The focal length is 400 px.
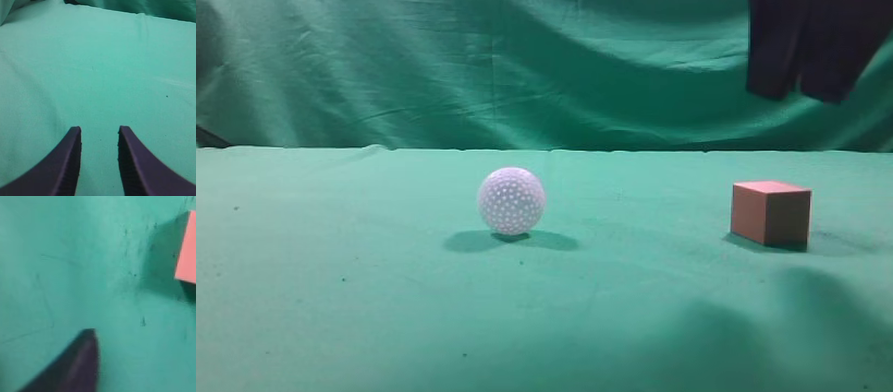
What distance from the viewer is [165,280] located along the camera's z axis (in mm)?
199

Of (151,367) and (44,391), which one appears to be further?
(151,367)

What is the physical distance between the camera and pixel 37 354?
8.63 inches

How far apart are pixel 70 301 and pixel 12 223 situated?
5.0cm

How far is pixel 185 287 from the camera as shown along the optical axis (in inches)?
7.79

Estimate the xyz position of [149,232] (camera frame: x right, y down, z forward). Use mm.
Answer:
(25, -30, 197)

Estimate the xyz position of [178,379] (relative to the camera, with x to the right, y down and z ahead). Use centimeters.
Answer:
(4.2, 4.4, 20.8)

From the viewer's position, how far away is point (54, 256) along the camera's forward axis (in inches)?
8.19

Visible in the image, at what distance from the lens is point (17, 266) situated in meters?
0.213

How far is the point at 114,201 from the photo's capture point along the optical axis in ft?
0.647

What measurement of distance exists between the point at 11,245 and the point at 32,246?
0.011 m

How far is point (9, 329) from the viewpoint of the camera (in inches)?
8.65

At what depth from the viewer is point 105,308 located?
0.681 feet

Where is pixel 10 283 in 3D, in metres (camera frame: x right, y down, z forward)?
(-0.044, -0.006, 0.215)

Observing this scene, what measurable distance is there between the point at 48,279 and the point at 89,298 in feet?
0.076

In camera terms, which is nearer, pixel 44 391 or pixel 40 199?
pixel 44 391

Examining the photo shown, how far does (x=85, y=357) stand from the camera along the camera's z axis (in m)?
0.102

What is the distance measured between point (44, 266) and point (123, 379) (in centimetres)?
7.1

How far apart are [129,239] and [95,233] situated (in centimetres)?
1.7

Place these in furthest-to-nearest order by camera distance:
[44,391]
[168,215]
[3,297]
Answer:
[3,297], [168,215], [44,391]

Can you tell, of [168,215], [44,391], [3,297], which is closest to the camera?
[44,391]

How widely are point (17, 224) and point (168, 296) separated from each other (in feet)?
0.280
